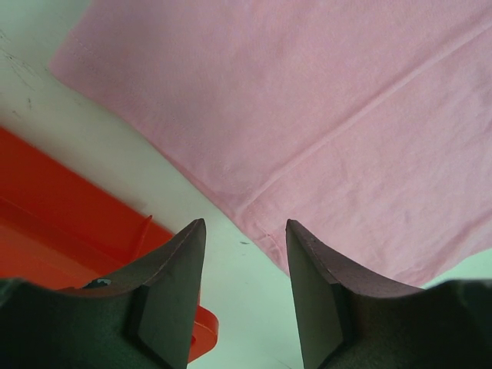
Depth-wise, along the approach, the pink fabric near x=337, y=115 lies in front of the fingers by 72 mm.
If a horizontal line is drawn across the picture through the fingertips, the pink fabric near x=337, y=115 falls above it.
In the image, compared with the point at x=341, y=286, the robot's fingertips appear higher.
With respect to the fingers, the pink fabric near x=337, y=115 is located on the right.
